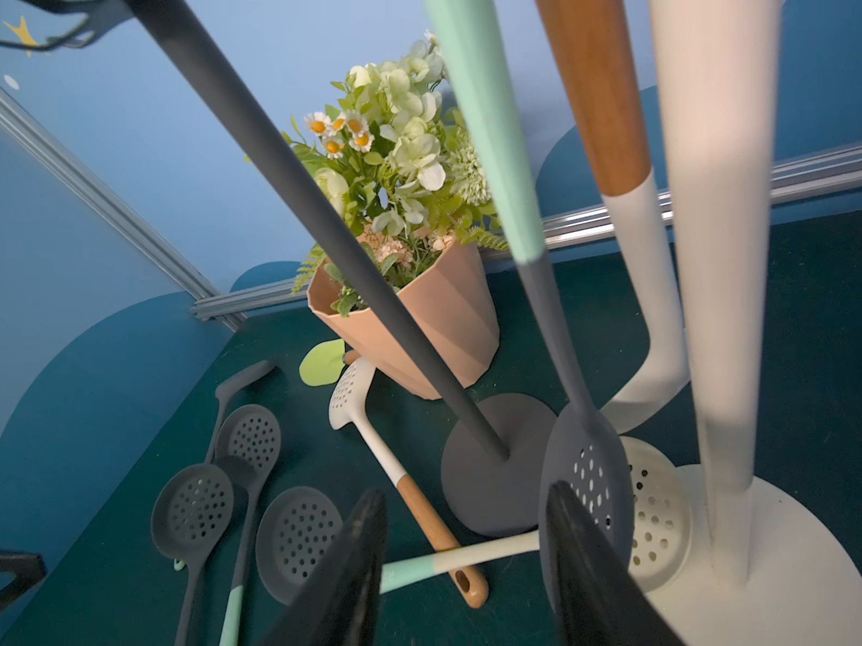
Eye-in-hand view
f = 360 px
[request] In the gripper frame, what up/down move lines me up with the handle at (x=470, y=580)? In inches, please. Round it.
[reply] The gripper should go 10 inches down.
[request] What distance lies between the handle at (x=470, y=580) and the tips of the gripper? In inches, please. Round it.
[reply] The handle at (x=470, y=580) is 11 inches away.
